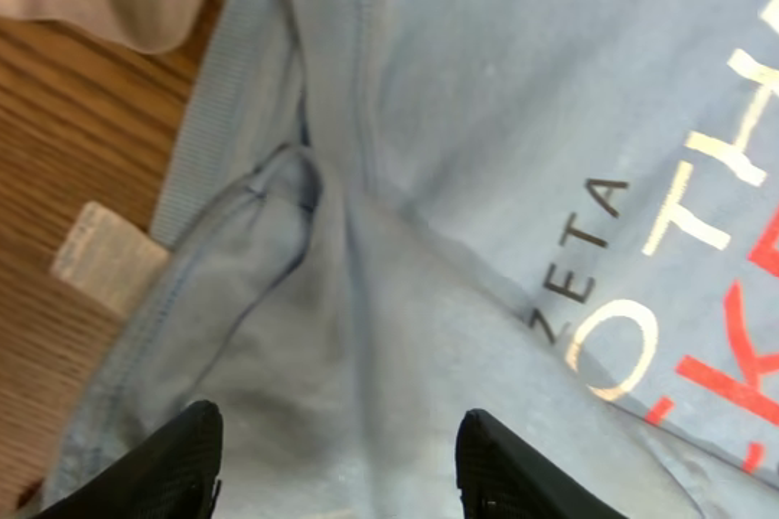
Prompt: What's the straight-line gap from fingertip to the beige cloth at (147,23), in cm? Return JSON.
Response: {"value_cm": 10.4}

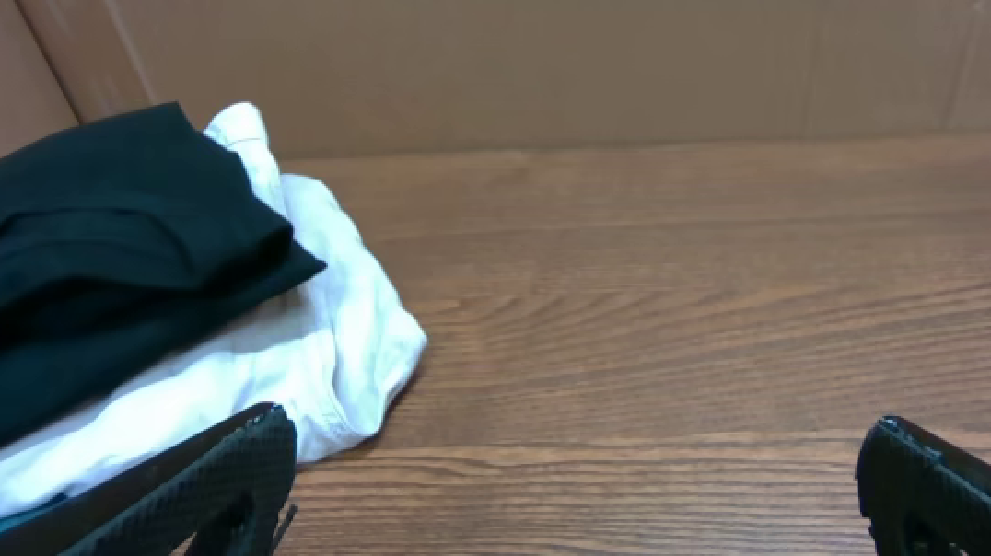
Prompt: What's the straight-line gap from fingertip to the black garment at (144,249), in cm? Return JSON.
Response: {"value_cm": 24.3}

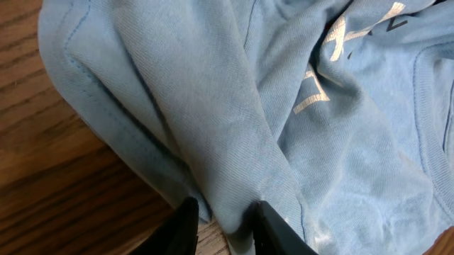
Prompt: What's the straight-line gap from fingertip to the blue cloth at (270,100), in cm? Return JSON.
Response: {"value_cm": 5.3}

